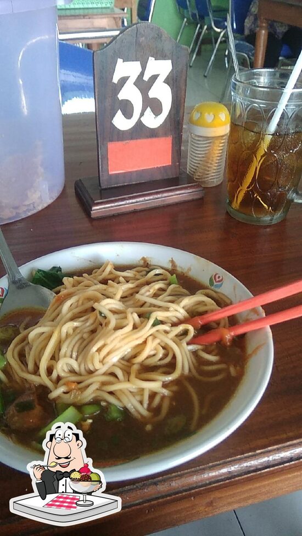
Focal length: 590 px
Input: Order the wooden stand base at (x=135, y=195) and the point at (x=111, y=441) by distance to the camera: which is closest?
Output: the point at (x=111, y=441)
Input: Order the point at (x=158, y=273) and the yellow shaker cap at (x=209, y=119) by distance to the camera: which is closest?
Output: the point at (x=158, y=273)
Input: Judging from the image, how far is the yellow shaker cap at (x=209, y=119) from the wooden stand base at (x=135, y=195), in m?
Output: Approximately 0.111 m.
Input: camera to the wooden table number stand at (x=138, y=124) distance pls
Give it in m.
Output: Its depth is about 0.599 m.
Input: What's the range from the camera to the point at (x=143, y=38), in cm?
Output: Roughly 56.2 cm from the viewpoint.
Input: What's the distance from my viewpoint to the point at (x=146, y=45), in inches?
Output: Roughly 22.3 in.
